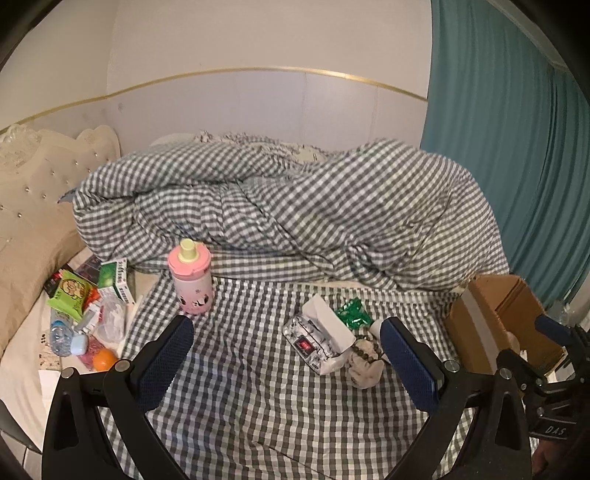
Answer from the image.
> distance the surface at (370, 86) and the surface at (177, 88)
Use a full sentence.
The surface at (370, 86) and the surface at (177, 88) are 107.1 cm apart.
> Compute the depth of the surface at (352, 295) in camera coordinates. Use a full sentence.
The surface at (352, 295) sits 49.9 cm from the camera.
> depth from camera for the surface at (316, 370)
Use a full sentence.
In camera coordinates, the surface at (316, 370) has a depth of 34.3 cm.
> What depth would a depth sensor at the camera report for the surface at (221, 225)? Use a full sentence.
Measured from the camera, the surface at (221, 225) is 45.9 cm away.
